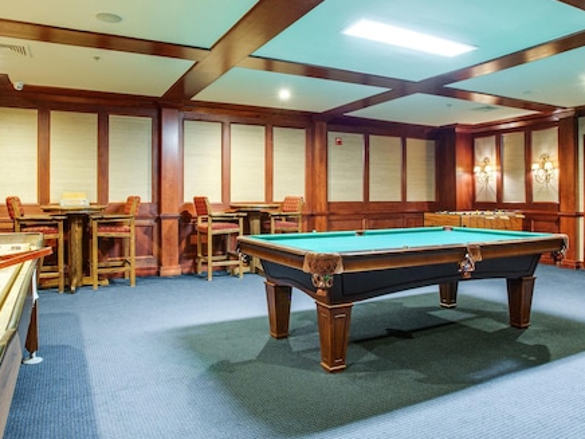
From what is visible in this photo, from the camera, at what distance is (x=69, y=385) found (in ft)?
9.56

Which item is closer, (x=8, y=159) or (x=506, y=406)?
(x=506, y=406)

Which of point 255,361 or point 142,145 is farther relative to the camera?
point 142,145

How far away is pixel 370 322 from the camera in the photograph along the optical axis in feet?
14.4

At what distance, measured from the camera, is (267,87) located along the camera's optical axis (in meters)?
6.17

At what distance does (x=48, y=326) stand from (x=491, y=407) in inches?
146

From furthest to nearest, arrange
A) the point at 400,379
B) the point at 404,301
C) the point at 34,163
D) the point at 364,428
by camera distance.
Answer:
the point at 34,163 → the point at 404,301 → the point at 400,379 → the point at 364,428

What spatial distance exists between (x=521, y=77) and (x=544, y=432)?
468 cm

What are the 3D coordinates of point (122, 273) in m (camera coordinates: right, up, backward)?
(-2.54, -0.80, -6.71)

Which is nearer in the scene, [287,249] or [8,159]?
[287,249]

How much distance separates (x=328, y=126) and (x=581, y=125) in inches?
172

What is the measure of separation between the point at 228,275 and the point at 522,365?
4.50 metres

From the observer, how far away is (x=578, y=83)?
19.6ft

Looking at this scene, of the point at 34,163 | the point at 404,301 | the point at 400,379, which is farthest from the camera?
the point at 34,163

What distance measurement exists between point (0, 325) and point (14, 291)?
1.66ft

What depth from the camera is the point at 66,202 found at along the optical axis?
6.14 metres

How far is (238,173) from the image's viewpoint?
7675 millimetres

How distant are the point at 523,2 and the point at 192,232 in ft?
17.9

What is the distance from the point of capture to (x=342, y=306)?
122 inches

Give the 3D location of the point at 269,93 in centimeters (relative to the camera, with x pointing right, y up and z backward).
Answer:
(-35, 186, -650)

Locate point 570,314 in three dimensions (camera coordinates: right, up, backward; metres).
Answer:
(2.85, -0.97, -4.70)

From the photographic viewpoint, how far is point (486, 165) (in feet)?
30.9

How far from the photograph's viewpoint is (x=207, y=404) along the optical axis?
8.84ft
